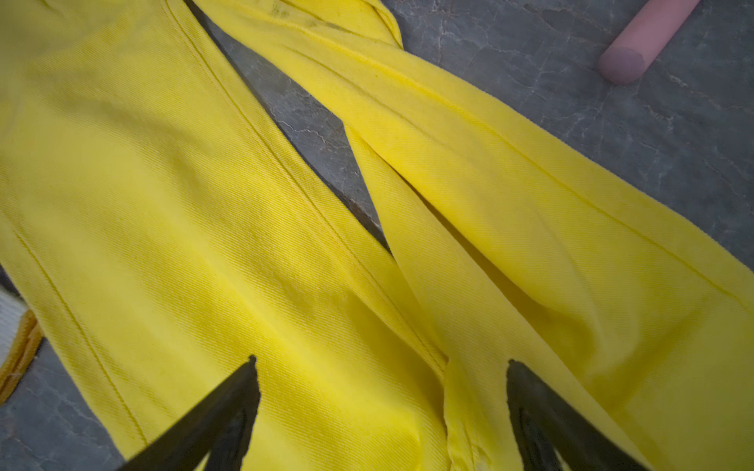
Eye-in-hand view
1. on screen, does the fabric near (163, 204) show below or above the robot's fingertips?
above
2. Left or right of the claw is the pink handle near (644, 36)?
right
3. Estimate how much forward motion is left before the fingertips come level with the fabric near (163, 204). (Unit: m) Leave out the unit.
0.102
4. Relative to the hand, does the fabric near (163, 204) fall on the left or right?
left
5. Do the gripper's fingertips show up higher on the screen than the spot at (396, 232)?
no
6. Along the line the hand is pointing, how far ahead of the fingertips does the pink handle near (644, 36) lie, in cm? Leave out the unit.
13.2
